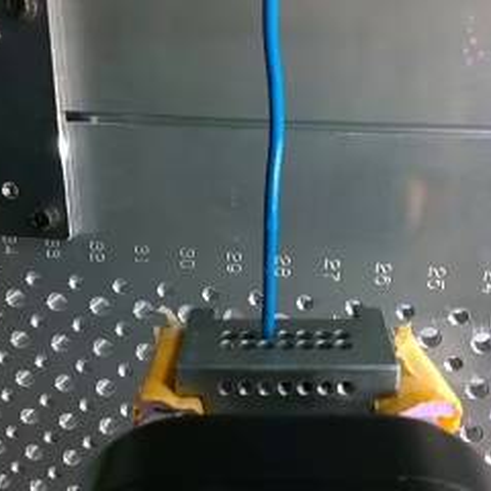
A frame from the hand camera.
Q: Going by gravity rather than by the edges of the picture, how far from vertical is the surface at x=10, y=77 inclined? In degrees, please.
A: 89
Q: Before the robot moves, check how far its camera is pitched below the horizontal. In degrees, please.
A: 68
